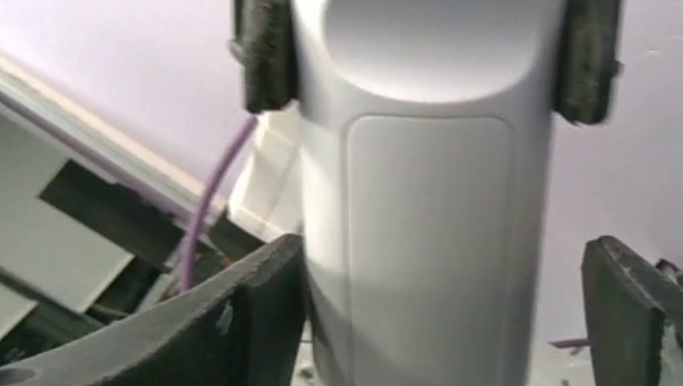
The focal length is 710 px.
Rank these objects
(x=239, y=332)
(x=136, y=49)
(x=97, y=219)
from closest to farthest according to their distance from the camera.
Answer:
(x=239, y=332) → (x=136, y=49) → (x=97, y=219)

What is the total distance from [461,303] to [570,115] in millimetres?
37

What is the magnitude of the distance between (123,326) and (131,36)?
800mm

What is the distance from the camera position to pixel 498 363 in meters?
0.129

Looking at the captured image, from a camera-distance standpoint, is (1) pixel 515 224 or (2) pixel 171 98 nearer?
(1) pixel 515 224

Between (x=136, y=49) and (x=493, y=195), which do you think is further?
(x=136, y=49)

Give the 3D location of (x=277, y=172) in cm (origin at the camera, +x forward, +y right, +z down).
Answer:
(43.6, -3.6, -1.2)

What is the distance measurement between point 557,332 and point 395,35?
884 mm

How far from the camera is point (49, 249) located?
3.334 m

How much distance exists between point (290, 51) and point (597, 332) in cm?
7.1

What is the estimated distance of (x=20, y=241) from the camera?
331.4 cm

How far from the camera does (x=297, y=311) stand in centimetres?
14.1

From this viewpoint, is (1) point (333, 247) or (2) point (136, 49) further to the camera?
(2) point (136, 49)

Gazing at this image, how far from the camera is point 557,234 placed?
33.42 inches

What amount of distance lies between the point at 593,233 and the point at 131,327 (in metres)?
0.808

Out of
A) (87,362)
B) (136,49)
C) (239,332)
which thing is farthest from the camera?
(136,49)

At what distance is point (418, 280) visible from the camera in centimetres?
12.0

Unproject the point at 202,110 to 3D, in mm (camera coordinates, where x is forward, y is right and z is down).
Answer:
(876, -158, -98)

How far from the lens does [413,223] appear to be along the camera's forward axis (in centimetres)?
11.5

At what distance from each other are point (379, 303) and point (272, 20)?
50 mm

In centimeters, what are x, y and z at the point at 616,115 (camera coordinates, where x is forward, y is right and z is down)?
(76.1, 31.0, -8.8)

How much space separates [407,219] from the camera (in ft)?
0.378

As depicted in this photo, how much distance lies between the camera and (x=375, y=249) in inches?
4.68
